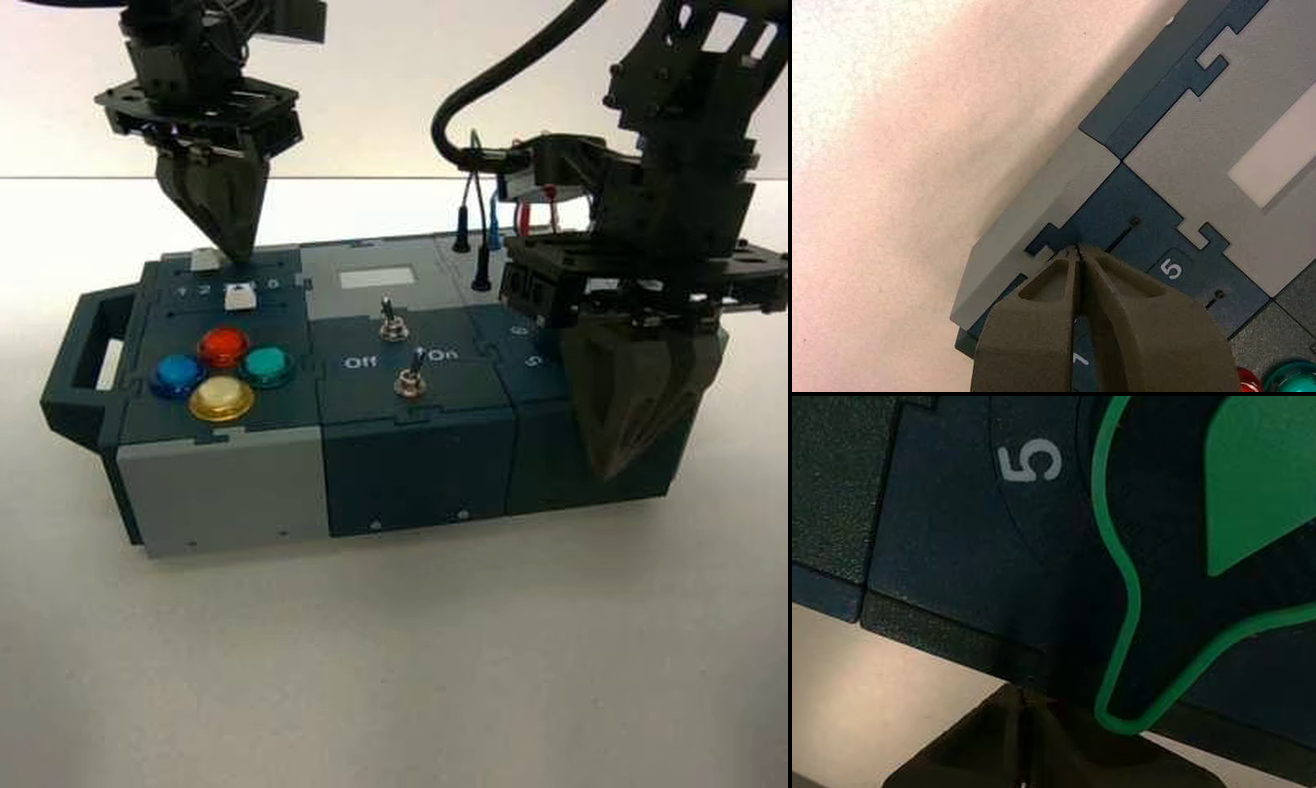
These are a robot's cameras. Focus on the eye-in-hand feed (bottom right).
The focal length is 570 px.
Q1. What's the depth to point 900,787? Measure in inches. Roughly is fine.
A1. roughly 3 inches

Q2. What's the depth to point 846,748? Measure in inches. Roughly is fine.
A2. roughly 10 inches

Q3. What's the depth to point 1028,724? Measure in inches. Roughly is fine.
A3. roughly 5 inches

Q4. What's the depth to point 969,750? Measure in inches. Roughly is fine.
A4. roughly 4 inches

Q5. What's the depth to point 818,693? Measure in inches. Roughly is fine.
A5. roughly 10 inches

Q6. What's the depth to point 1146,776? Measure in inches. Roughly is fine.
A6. roughly 3 inches

